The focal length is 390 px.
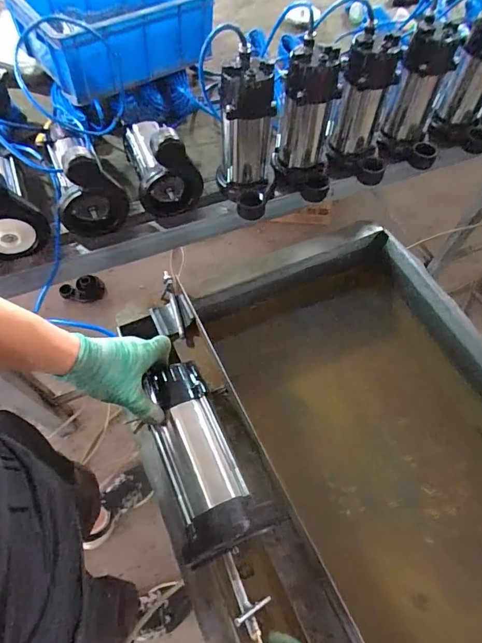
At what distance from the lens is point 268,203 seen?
83.6 centimetres

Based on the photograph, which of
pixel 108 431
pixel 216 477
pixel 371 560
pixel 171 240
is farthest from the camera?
pixel 108 431

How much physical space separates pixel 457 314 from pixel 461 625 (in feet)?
1.754

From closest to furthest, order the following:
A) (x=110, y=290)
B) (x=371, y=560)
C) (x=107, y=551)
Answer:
1. (x=371, y=560)
2. (x=107, y=551)
3. (x=110, y=290)

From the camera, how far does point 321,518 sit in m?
0.708

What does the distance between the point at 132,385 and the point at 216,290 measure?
11.60 inches

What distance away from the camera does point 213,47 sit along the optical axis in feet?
3.561

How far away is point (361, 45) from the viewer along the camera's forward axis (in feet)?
2.270

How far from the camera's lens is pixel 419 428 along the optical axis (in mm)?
789

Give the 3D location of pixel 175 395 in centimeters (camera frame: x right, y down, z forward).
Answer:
(-8.6, 9.7, 51.5)

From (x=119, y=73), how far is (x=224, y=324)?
1.964 ft

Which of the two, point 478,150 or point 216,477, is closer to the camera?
point 216,477

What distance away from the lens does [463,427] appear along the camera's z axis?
0.756m

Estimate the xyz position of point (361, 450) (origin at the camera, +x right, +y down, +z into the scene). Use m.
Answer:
(0.234, 0.250, 0.763)

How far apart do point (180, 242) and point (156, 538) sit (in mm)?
959

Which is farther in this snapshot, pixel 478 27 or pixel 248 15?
pixel 248 15

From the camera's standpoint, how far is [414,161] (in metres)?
0.906

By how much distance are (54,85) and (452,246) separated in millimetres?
1375

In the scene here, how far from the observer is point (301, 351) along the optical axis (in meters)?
0.834

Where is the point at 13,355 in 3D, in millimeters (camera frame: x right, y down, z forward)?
(-229, 34, 394)

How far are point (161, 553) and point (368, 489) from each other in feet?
2.567

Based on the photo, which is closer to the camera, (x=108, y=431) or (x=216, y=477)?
(x=216, y=477)

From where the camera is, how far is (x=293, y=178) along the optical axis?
82.5 centimetres
